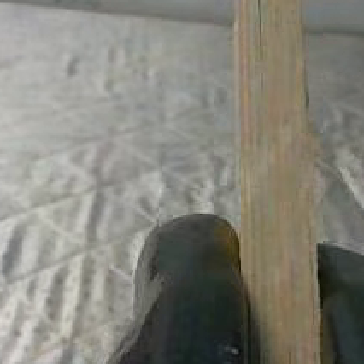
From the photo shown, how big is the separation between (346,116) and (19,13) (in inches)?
25.09

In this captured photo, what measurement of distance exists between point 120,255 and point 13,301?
12.1cm

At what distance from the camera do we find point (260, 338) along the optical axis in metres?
0.076

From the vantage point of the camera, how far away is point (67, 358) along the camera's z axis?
57.5 centimetres

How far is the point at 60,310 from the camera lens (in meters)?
0.625

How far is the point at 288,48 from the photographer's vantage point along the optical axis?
0.295 ft

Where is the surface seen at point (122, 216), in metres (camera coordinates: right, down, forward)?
(-0.065, 0.038, 0.762)

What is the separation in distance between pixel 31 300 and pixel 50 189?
0.191 m

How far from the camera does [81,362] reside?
0.570 m

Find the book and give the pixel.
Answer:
[270,180]

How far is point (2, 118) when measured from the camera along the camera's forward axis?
93.2 cm

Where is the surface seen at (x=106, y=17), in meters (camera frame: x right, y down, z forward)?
(-0.139, -0.304, 1.322)

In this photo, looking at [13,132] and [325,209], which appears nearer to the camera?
[325,209]

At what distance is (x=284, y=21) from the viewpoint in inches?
3.64

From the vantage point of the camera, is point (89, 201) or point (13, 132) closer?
point (89, 201)

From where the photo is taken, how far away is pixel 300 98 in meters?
0.086

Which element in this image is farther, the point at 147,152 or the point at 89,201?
the point at 147,152
